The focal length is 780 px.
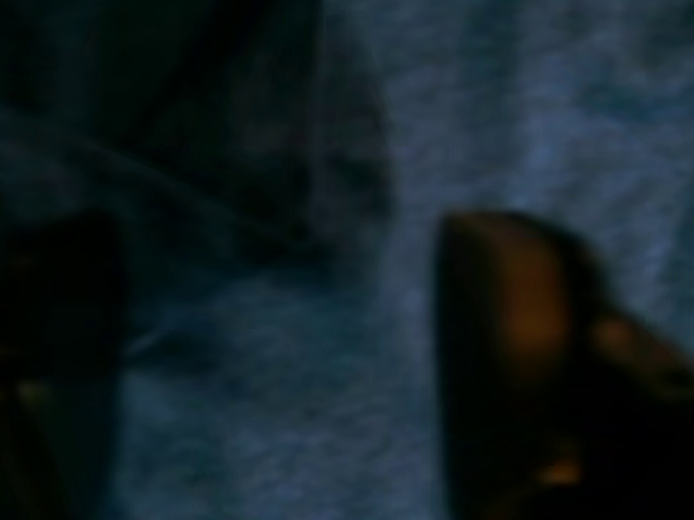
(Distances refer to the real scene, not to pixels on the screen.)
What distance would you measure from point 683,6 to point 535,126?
0.030m

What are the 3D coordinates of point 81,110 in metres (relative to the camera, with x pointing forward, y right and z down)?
(0.103, -0.036, -0.020)

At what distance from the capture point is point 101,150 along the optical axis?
0.105 m

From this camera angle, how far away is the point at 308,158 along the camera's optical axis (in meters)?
0.111

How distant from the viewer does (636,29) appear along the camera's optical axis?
4.83 inches

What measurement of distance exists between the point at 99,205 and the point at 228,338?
2.7 centimetres

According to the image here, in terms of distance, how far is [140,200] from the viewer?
0.107 m

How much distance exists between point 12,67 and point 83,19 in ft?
0.037

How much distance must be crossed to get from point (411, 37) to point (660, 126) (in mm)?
46

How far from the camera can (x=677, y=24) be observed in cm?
12.5

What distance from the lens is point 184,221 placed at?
110mm

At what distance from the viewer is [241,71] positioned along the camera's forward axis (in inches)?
4.20

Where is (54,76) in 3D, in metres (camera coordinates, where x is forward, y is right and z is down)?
(0.101, -0.039, -0.024)

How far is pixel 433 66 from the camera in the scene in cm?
11.2

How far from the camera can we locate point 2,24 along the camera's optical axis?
98mm

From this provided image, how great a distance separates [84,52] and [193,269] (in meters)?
0.033

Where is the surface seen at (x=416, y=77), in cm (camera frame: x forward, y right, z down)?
(11.2, 0.9, -2.6)
